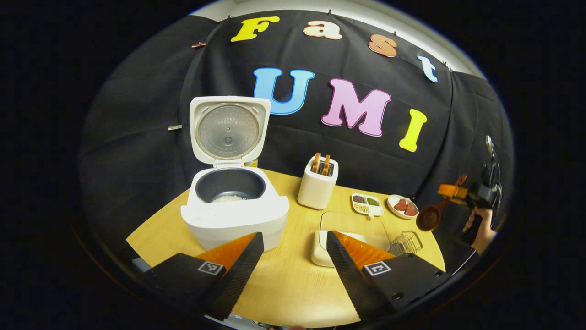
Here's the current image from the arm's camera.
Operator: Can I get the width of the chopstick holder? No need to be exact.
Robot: 120 millimetres
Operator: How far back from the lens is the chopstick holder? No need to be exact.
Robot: 501 millimetres
